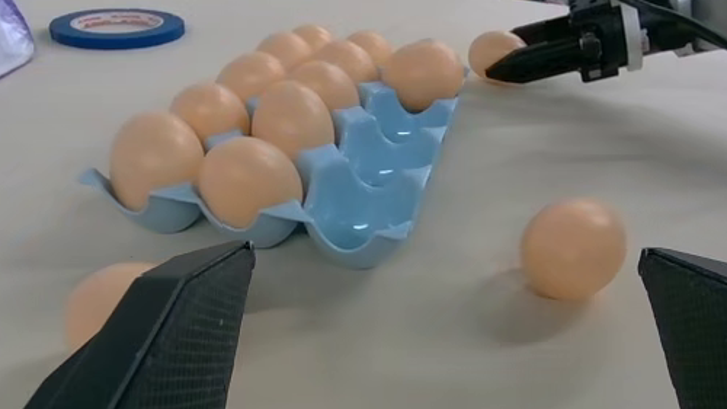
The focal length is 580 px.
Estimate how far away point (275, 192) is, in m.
0.237
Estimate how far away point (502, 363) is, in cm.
20.9
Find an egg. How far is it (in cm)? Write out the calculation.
Location: (157, 152)
Edge pixels: (110, 178), (194, 131)
Span in the image = √((194 − 110)² + (178 − 131)²) = 96 px
Physical span ≈ 4.1 cm
Distance from the camera = focal length × physical span ÷ span in the image = 580 × 4.1 ÷ 96 = 24.8 cm
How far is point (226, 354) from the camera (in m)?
0.088
